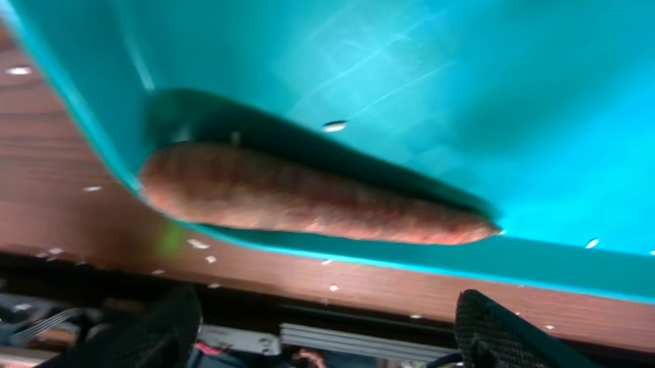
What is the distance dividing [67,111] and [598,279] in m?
0.219

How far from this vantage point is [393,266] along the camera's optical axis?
14.0 centimetres

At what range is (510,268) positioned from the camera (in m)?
0.139

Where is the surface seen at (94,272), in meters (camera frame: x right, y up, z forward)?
(-0.181, -0.067, 0.254)

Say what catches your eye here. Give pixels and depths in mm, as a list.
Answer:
- carrot stick (306, 199): 107 mm

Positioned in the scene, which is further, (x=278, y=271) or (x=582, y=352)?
(x=582, y=352)

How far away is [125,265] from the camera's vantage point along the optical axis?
0.779 ft

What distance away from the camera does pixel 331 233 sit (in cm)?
11.5

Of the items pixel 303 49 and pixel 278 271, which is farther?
pixel 278 271

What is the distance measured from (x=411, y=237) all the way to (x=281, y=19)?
0.082m

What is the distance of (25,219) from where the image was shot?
0.196 metres

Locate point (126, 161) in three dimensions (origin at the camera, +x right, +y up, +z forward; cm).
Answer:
(-6.3, 0.8, 10.3)

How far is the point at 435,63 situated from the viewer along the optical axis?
83 mm

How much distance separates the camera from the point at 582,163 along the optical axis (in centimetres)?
10.2

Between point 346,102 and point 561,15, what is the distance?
0.053 meters

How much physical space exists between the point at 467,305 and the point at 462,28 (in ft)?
0.229

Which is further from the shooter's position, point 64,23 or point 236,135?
point 236,135

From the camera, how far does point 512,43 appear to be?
0.076 m
